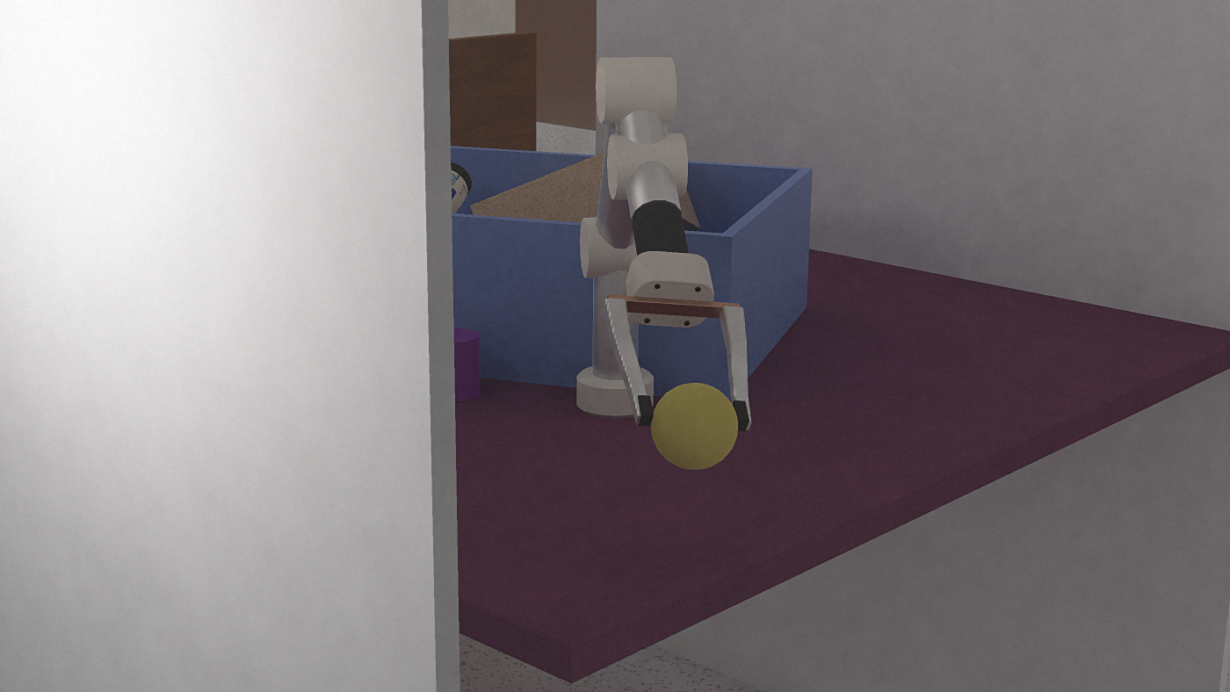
Camera-to-ball near [694, 426] range in metres? Round it.
about 1.3 m
Depth to the point at [591, 173], please. Give it in metres. Round it.
about 1.9 m
Which is the closer of the two, the point at [671, 458] or the point at [559, 167]?
the point at [671, 458]
Check whether the distance from the camera to the point at [624, 393] is below 0.7 m. Yes or no?
no
